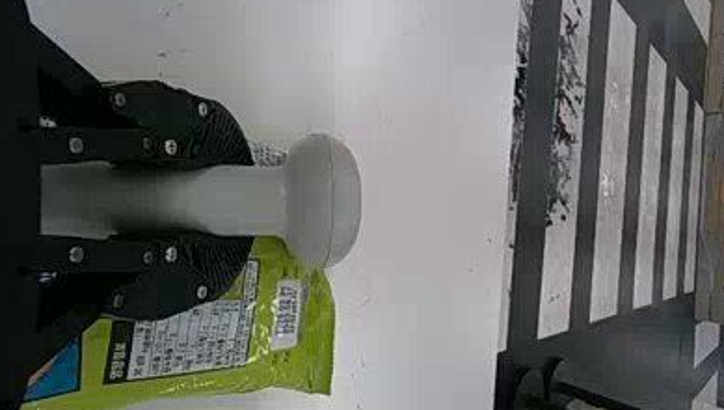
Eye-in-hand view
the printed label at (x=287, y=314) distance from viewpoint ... 24 cm.
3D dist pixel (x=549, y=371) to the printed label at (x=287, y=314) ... 249 cm.
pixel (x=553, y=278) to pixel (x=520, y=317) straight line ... 40 cm.
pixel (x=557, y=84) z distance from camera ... 218 cm.
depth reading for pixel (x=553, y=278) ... 226 cm.
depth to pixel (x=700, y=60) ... 459 cm.
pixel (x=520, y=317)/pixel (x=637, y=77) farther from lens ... Pixel (x=637, y=77).
